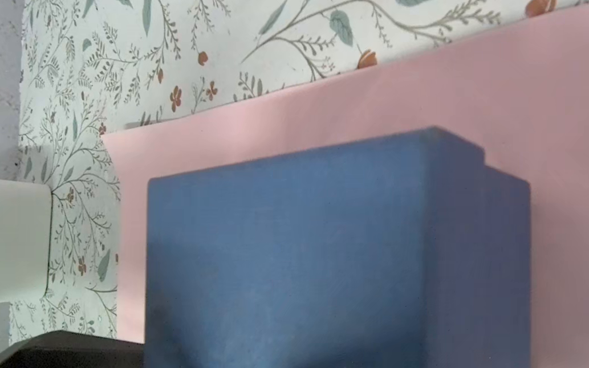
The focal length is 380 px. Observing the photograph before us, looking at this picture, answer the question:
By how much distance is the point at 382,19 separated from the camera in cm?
18.6

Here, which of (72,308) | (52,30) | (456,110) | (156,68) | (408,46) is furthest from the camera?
(52,30)

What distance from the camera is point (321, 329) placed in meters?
0.089

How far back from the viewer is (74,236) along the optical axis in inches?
17.20

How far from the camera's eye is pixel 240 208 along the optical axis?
11.8 cm

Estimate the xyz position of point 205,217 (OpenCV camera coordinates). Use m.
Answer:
(-0.028, 0.011, 0.133)

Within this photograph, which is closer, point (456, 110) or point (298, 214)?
point (298, 214)

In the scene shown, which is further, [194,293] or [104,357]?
[104,357]

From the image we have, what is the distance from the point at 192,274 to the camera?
0.136 meters

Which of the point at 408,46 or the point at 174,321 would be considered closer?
the point at 174,321

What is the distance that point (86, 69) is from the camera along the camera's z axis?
0.444m

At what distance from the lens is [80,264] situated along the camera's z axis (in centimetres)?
42.0

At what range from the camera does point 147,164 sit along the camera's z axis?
0.337 m

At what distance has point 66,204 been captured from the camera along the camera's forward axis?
0.456 metres

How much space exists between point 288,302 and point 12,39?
2.393 feet

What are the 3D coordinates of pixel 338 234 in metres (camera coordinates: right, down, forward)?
(0.011, 0.011, 0.088)

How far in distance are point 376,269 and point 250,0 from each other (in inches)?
8.80

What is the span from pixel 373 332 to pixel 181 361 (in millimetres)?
85

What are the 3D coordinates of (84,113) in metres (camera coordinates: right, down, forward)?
(-0.206, -0.063, 0.441)

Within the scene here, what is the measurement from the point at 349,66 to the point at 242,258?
120mm

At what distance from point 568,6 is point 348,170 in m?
0.110

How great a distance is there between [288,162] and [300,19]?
147 millimetres

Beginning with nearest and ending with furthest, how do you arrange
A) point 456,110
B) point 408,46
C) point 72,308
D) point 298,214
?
point 298,214 → point 456,110 → point 408,46 → point 72,308
